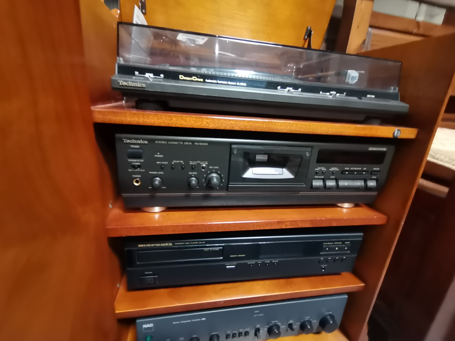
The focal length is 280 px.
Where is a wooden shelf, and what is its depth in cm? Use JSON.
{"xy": [241, 123], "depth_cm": 38.8}
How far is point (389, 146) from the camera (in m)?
0.472
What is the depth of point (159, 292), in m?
0.490
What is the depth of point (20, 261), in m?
0.231
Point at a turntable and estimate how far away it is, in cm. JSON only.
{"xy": [250, 77], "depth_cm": 41.0}
